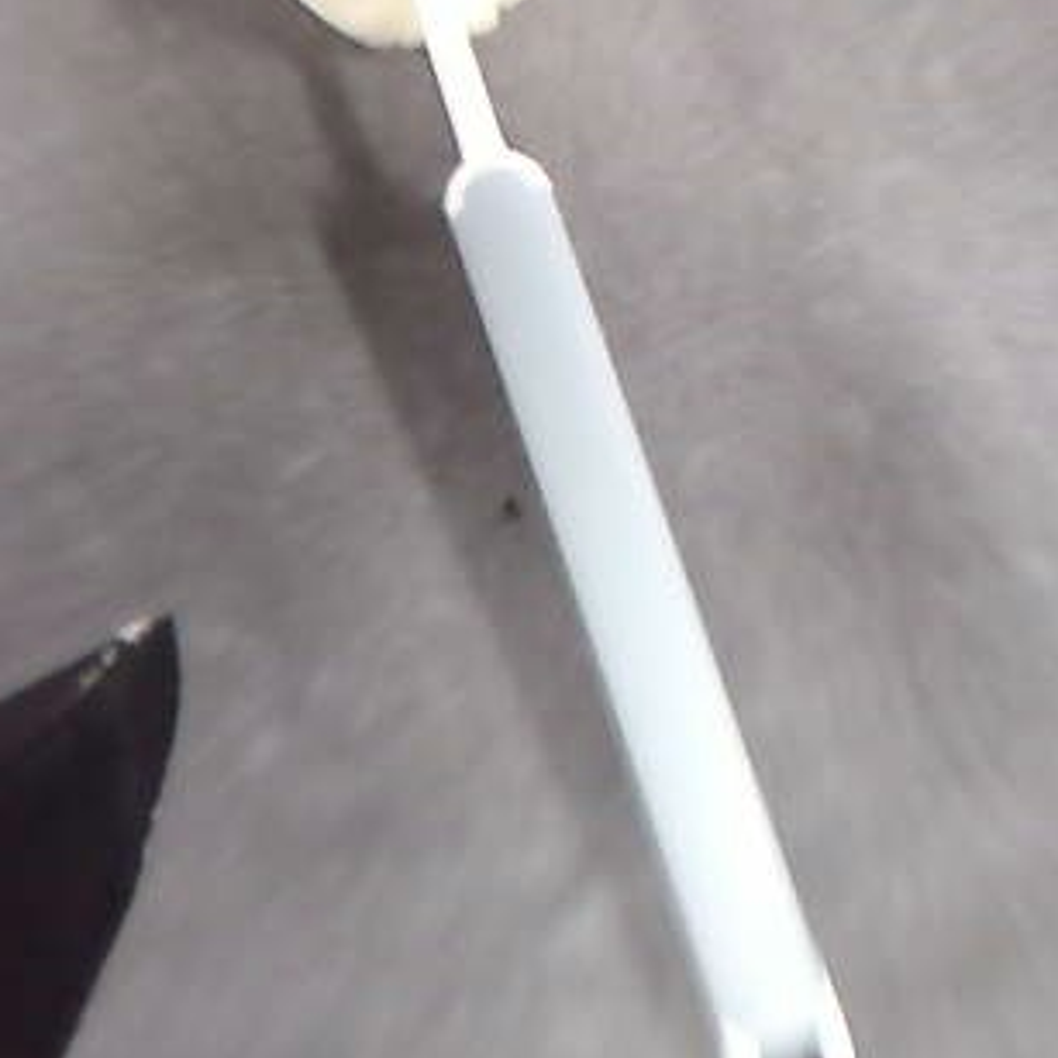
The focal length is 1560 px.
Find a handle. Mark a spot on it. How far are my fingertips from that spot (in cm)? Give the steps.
Where the fingertips would meet: pixel (711, 669), depth ≈ 13.3 cm
Handle: pixel (780, 1025), depth ≈ 24.6 cm
Ahead = object depth - fingertip depth = 24.6 - 13.3 = 11.3 cm
Right of the fingertips ≈ 1.1 cm
Down from the fingertips ≈ 7.9 cm
Total distance = √(ahead² + right² + down²) = √(11.3² + 1.1² + 7.9²) = 13.8 cm
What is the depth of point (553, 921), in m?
0.26
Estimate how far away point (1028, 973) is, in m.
0.26
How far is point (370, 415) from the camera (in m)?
0.28
